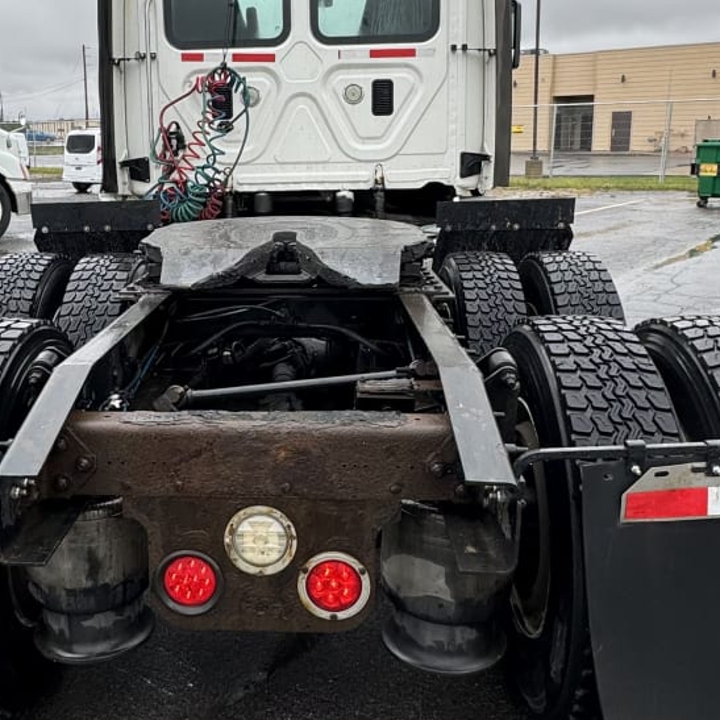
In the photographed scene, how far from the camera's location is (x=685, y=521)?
1.74 meters

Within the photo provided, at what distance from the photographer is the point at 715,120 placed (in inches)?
1072

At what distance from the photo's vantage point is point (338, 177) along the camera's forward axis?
4.69m

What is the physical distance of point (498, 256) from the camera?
14.4ft

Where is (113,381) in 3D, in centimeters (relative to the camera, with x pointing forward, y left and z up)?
(262, 77, -6)

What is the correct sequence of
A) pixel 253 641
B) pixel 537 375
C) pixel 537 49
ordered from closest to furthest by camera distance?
pixel 537 375
pixel 253 641
pixel 537 49

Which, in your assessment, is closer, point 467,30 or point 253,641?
point 253,641

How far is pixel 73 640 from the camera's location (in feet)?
6.54

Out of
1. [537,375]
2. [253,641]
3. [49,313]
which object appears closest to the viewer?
[537,375]

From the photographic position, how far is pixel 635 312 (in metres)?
7.50

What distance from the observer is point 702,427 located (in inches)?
92.7

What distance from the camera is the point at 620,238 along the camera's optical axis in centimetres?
1282

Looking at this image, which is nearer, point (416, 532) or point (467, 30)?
point (416, 532)

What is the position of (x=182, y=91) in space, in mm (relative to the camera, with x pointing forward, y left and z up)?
(4581, 990, 1496)

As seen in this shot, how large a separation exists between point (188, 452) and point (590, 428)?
90 centimetres

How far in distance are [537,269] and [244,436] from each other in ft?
9.55

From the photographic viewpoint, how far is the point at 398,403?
2870 mm

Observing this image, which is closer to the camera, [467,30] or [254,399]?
[254,399]

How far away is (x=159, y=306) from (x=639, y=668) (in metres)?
1.77

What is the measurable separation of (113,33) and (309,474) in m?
3.58

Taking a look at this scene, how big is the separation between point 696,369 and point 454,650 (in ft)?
3.27

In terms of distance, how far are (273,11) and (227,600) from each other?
3.51 metres

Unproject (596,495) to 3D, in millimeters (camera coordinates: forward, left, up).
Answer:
(1697, -433, -245)
